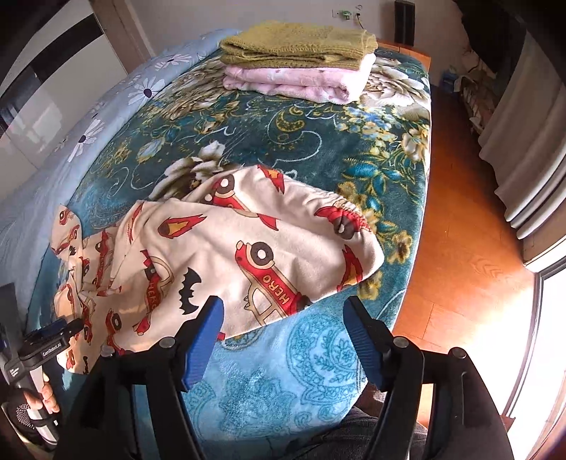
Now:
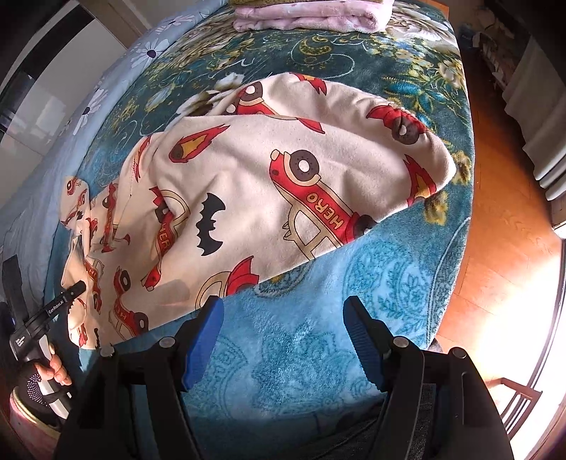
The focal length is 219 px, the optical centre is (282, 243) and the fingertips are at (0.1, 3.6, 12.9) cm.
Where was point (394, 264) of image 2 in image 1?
[328, 331]
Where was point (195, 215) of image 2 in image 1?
[178, 283]
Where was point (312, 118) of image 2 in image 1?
[271, 213]
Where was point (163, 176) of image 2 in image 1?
[153, 245]
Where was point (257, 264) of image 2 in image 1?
[224, 325]
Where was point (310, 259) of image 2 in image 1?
[263, 325]
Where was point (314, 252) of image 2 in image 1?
[266, 320]
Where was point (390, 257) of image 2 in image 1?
[325, 325]
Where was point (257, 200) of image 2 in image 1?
[225, 276]
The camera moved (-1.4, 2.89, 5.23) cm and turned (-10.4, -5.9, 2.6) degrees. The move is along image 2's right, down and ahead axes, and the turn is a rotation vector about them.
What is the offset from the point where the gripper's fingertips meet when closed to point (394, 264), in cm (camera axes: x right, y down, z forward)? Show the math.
In image 1: (328, 331)
Lens distortion: too large to triangulate
Estimated depth ≈ 13.7 cm
Right of the camera ≈ 7.7 cm
Down from the camera ≈ 1.5 cm
From the fingertips = (right, down, depth) − fingertips = (7.7, 1.5, 13.7) − (0.1, 3.6, 12.9) = (7.6, -2.1, 0.8) cm
Between the fingers? no
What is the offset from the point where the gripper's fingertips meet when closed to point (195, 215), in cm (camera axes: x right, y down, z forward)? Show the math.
In image 1: (178, 283)
Lens distortion: too large to triangulate
Estimated depth ≈ 15.1 cm
Right of the camera ≈ -6.4 cm
Down from the camera ≈ -2.0 cm
From the fingertips = (right, down, depth) − fingertips = (-6.4, -2.0, 15.1) − (0.1, 3.6, 12.9) = (-6.5, -5.6, 2.2) cm
Between the fingers? no
